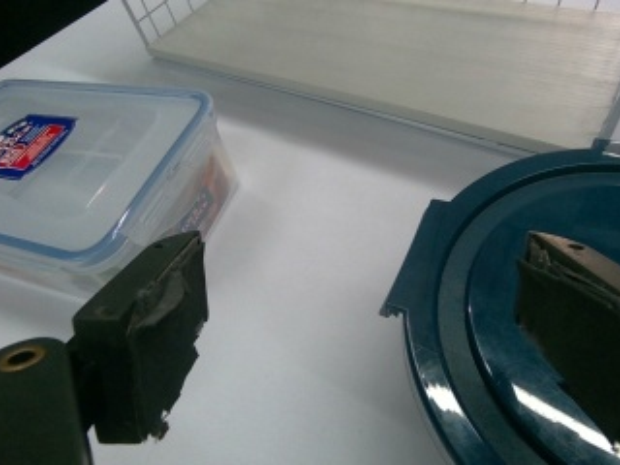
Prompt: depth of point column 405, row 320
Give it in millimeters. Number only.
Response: 138

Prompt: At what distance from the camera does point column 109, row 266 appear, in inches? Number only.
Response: 7.5

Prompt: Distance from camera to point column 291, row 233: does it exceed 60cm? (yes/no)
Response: No.

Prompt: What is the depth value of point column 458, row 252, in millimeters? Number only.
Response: 150

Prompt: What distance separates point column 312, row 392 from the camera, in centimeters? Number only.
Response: 19.8

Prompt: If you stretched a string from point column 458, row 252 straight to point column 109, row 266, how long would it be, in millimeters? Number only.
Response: 149

